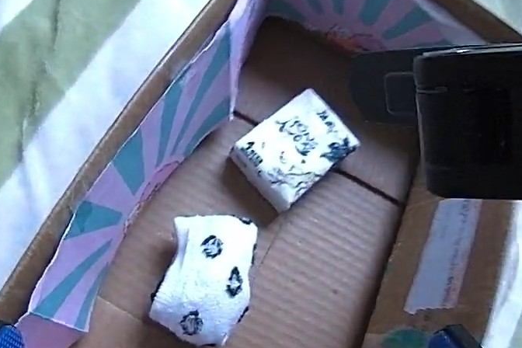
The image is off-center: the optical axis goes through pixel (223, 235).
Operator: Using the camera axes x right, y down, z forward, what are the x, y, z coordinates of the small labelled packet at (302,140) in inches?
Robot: [1.7, -1.2, 10.7]
